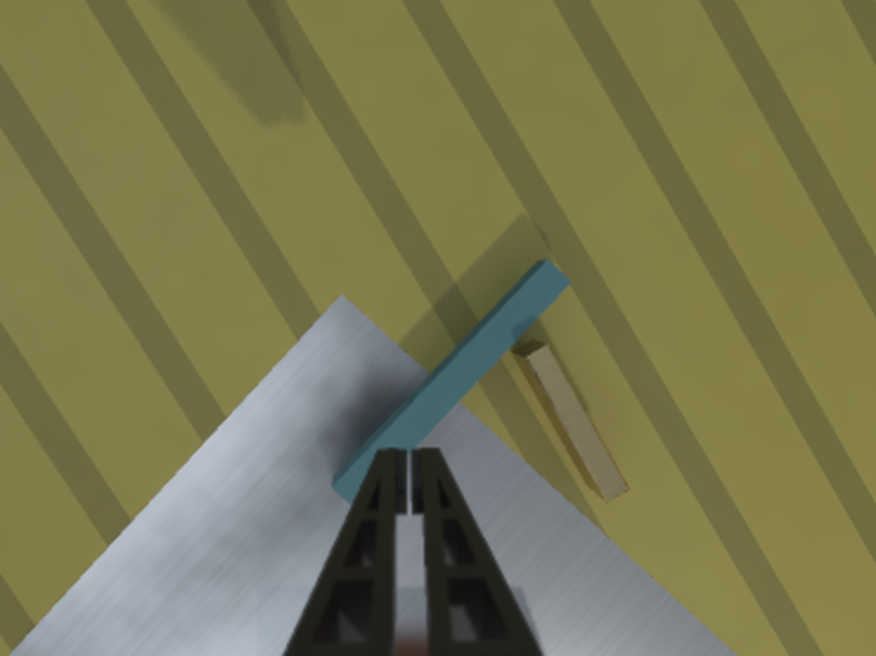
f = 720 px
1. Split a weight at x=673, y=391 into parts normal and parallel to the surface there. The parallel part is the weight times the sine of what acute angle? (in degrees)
0 degrees.
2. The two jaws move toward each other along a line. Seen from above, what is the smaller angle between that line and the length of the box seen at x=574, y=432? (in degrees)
61 degrees.
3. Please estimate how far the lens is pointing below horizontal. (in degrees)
83 degrees.
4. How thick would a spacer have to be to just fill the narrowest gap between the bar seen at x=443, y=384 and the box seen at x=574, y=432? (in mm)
4 mm.
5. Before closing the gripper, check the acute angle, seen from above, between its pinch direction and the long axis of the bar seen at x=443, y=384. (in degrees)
45 degrees.
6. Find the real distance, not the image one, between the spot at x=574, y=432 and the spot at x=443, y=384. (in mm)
45 mm.
